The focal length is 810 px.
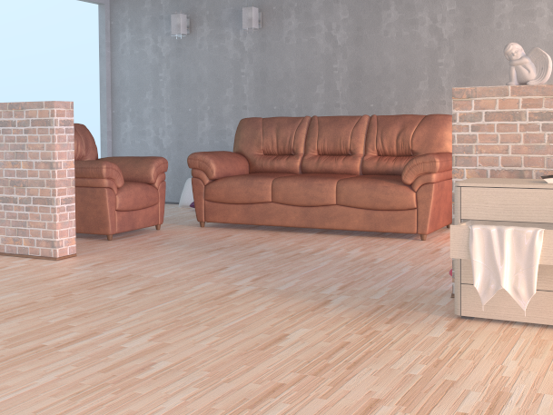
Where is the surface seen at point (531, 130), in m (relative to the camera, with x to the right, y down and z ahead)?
(1.21, -0.37, 3.96)

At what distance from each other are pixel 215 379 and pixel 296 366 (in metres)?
0.33

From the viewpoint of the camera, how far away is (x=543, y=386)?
2.81 meters

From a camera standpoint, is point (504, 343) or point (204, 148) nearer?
point (504, 343)

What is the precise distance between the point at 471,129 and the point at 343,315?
1137 mm

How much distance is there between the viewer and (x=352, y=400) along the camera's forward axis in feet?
8.67

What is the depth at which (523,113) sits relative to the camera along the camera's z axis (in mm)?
3964

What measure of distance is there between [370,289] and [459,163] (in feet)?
2.71

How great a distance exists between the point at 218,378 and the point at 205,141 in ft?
20.4

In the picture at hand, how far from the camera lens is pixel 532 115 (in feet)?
13.0

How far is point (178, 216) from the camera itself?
7.85m

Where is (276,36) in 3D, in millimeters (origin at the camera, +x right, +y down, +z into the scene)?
(1, -1796, 8413)

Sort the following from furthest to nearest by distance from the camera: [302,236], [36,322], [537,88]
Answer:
[302,236], [537,88], [36,322]

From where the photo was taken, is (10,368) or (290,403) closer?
(290,403)

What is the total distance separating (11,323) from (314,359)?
141 centimetres

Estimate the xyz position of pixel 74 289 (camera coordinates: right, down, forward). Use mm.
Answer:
(-1100, 446, 4336)

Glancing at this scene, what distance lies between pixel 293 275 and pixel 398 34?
389 cm

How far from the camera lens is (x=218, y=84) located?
8.75 meters

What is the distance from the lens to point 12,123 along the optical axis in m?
5.32

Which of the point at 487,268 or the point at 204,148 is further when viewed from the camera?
the point at 204,148

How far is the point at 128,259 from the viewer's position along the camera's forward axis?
532cm

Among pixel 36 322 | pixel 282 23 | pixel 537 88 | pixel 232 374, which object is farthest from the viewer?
pixel 282 23

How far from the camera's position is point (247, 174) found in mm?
6978
